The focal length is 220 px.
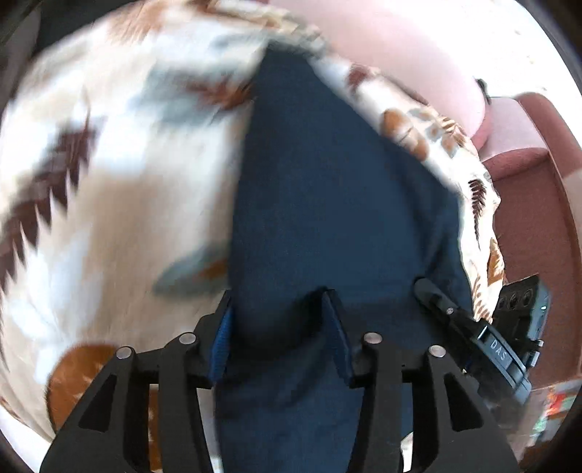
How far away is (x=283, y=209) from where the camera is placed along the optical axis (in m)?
0.14

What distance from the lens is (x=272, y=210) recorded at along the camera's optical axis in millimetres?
135

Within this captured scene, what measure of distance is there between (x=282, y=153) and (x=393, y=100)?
0.37 meters

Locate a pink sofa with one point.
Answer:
[527,152]

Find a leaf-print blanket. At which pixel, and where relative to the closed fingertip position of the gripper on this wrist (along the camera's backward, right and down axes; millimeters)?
(109,189), offset (9, -121, -70)

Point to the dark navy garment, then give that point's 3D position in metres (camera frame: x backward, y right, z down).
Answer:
(327, 204), at (-0.151, 0.032, -0.024)

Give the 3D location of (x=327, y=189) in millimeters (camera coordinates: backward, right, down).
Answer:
(-154, 33, -35)

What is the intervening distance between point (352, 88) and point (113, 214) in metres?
0.36

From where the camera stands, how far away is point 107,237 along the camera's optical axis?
116 mm

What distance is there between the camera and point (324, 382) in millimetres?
122

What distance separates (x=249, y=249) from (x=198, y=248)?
0.131ft

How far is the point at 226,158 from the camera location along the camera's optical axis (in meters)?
0.17

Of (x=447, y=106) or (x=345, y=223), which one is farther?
(x=447, y=106)

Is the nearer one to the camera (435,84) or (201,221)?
(201,221)

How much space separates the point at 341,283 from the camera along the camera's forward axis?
148 millimetres

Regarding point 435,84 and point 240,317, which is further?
point 435,84

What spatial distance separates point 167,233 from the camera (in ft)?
0.44

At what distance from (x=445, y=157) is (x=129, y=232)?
0.55 m

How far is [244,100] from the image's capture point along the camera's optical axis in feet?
0.62

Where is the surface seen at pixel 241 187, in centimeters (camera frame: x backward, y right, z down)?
(-14.0, -2.6, -3.3)
